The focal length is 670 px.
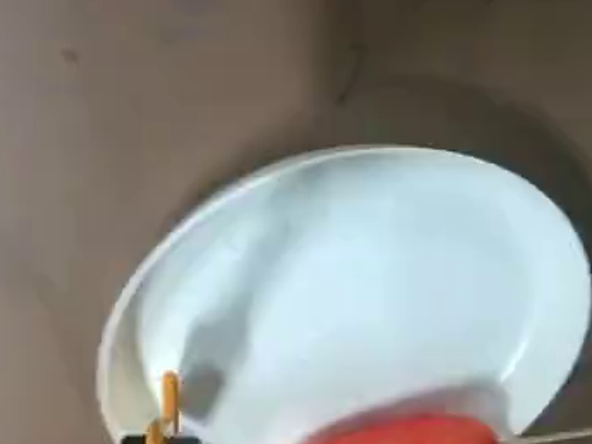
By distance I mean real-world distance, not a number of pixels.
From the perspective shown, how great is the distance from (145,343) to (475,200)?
4.90 inches

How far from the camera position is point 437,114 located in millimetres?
224

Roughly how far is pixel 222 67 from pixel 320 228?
0.205 ft

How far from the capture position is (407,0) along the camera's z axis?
0.202m

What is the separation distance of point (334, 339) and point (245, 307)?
38 millimetres

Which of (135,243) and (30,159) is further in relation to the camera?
(135,243)

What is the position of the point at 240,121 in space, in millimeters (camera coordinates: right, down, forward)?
(-18, -31, 208)

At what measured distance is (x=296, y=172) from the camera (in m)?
0.210

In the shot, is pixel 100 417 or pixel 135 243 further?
pixel 100 417

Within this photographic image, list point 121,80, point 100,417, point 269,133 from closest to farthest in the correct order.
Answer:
point 121,80 < point 269,133 < point 100,417

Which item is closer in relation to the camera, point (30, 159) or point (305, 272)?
point (30, 159)

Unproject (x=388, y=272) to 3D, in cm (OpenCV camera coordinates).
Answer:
(3.1, 1.8, 24.0)

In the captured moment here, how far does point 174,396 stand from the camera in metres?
0.215

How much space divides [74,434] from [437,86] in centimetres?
19.4

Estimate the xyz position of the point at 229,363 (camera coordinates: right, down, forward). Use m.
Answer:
(-0.025, 0.054, 0.251)

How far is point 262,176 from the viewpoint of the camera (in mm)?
203

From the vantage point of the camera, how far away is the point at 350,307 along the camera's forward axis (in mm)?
246

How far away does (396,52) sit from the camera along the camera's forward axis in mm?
209

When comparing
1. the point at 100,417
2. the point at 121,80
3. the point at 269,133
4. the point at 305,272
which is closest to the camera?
the point at 121,80

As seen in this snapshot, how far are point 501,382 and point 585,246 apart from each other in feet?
0.209

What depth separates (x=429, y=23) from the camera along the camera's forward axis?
0.679 ft

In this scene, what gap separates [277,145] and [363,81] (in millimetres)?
33

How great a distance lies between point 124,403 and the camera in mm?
248
